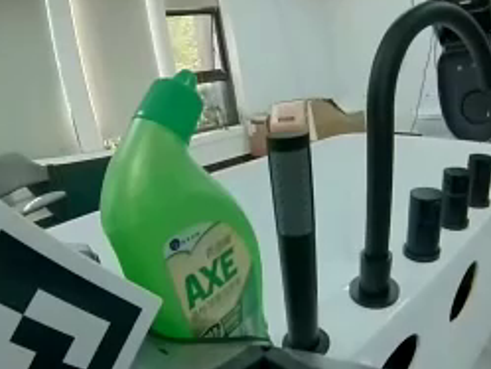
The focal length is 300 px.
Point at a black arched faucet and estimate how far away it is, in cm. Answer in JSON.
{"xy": [381, 160], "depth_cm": 24.0}
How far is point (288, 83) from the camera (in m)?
3.57
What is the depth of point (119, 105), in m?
2.74
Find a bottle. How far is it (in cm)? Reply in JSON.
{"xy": [178, 229], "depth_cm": 13.7}
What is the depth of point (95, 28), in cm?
240.4
